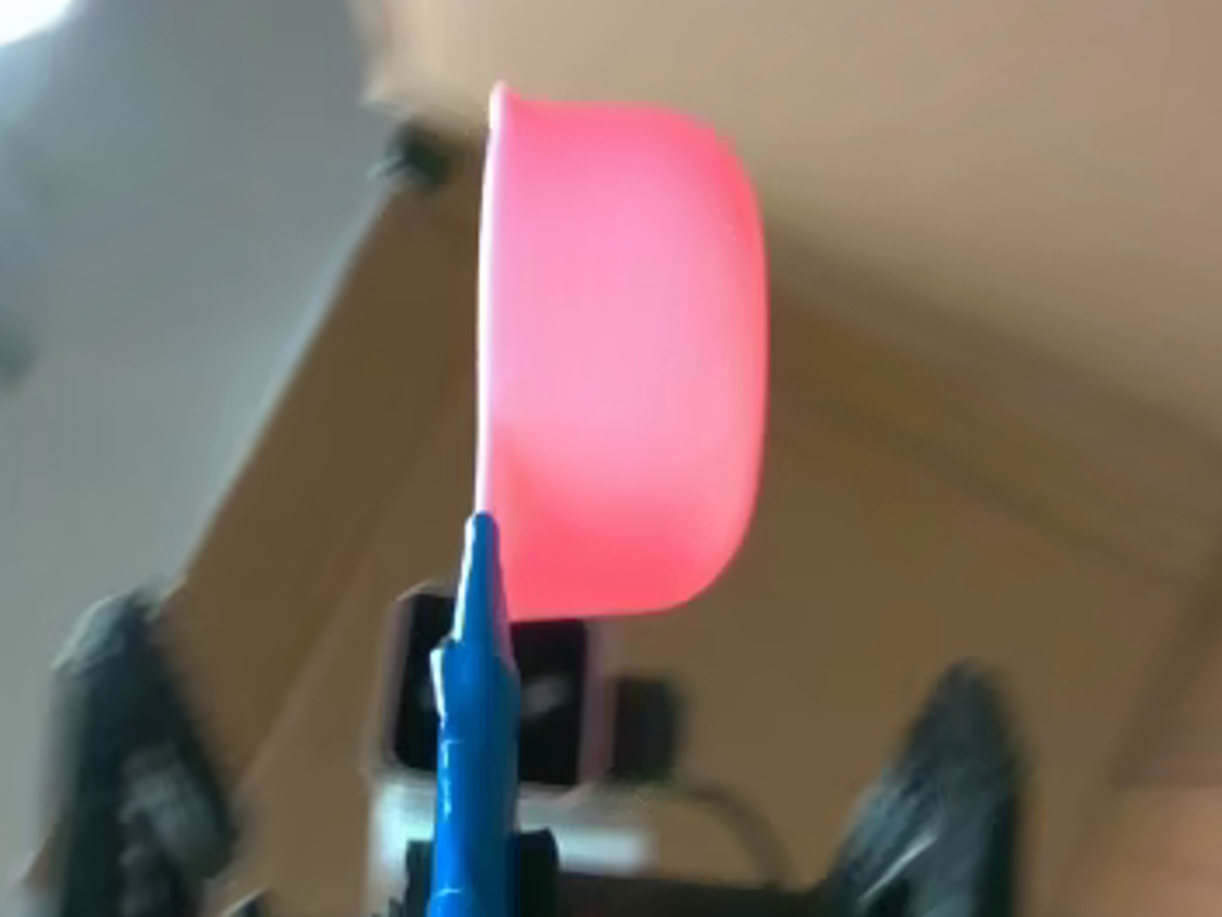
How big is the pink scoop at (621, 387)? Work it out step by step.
Physical size ≈ 6.3 cm
Endpoints: (618, 611), (626, 104)
Size in the image = √((626 - 618)² + (611 - 104)²) = 507 px
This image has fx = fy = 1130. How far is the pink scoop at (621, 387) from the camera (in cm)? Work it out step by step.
Depth = focal length · physical size / size in the image = 1130 · 6.3 / 507 = 14.0 cm
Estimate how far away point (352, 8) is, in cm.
255.1
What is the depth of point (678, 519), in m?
0.137
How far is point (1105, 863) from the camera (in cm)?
79.0
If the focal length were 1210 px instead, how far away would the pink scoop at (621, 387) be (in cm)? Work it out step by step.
Depth = focal length · physical size / size in the image = 1210 · 6.3 / 507 = 15.0 cm
